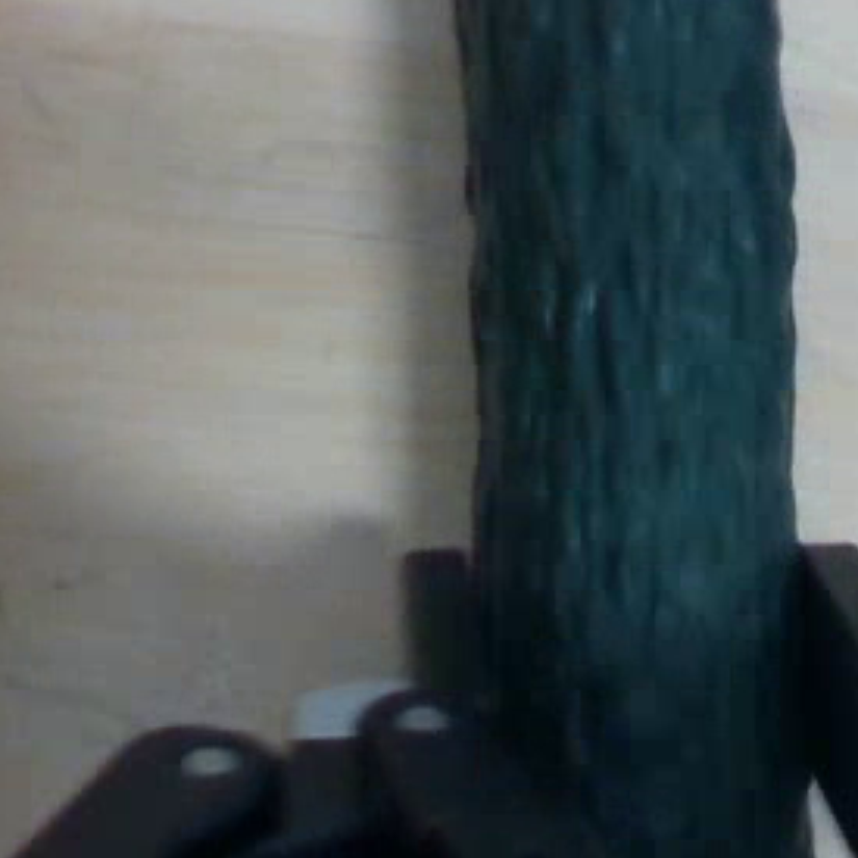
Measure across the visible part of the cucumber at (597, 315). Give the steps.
Physical size ≈ 3.1 cm
Edges: (471, 319), (789, 310)
Apparent size = √((789 − 471)² + (319 − 310)²) = 318 px
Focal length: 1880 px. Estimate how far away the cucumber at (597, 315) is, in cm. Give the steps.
Distance from the camera = focal length × physical size / apparent size = 1880 × 3.1 / 318 = 18.3 cm
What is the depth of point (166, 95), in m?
0.225
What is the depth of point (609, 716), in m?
0.174
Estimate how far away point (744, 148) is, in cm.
18.6
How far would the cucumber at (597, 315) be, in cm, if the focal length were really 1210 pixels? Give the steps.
Distance from the camera = focal length × physical size / apparent size = 1210 × 3.1 / 318 = 11.8 cm
